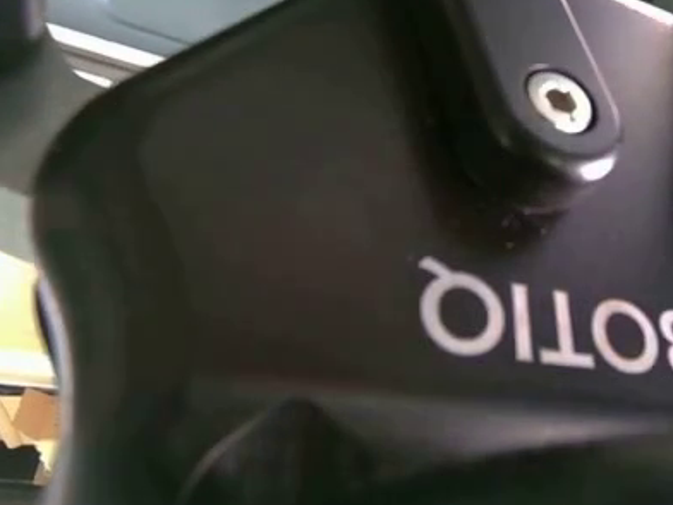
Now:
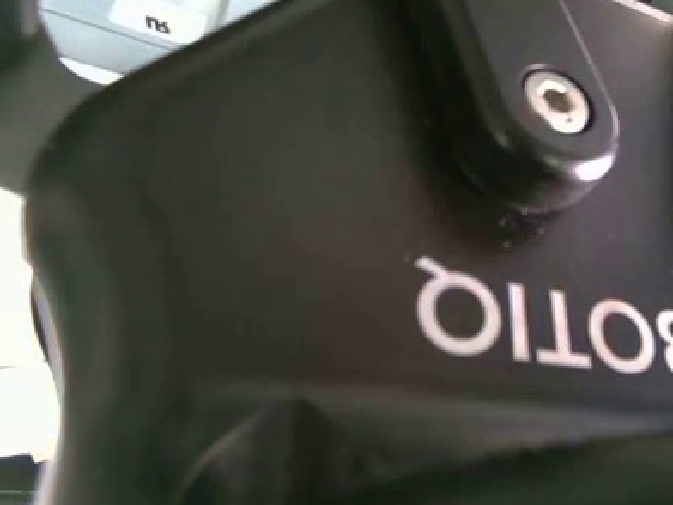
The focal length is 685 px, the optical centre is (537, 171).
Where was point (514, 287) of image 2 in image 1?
moved
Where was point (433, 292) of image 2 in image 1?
moved
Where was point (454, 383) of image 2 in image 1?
on the gripper
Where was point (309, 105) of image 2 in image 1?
on the gripper
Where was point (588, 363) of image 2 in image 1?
moved
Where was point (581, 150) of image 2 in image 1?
moved
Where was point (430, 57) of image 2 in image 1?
on the gripper
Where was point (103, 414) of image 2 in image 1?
on the gripper
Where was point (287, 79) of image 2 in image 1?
on the gripper
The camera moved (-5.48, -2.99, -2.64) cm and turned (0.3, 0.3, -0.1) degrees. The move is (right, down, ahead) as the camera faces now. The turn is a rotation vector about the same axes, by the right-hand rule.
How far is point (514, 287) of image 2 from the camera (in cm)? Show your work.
In image 1: it moved, so can't triangulate
Estimated depth ≈ 7.1 cm
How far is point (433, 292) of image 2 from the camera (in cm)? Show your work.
In image 1: it moved, so can't triangulate
Estimated depth ≈ 6.6 cm
